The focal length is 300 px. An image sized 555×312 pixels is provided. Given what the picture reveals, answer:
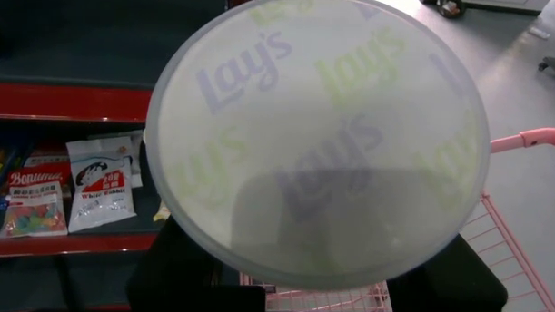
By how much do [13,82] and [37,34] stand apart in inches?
4.12

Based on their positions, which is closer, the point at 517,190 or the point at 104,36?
the point at 104,36

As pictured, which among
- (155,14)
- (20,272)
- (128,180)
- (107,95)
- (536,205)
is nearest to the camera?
(107,95)

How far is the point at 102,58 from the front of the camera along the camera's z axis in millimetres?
370

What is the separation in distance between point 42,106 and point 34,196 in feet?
1.393

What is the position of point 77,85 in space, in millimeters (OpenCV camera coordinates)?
(-227, -80, 333)

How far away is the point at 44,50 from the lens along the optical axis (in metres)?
0.364

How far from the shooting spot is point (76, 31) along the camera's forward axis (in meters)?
0.402

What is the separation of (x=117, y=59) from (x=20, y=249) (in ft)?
1.755

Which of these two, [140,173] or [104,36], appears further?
[140,173]

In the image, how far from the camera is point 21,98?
32.6 cm

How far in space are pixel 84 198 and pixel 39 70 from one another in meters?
0.399

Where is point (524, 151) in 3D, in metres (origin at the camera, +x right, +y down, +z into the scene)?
(1.563, -0.026, 1.910)

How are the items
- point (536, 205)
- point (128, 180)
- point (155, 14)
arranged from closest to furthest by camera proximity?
point (155, 14) < point (128, 180) < point (536, 205)

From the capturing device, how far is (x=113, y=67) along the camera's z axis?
362 mm

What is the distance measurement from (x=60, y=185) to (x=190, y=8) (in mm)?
482

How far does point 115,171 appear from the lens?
685 millimetres

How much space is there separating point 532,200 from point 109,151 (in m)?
2.116

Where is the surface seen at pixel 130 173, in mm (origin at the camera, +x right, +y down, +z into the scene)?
(-347, 42, 694)

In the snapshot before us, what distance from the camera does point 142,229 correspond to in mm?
656

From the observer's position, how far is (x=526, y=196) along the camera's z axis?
1721 mm

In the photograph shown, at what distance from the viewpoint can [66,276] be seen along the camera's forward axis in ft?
3.063

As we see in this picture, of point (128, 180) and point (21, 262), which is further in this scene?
point (21, 262)
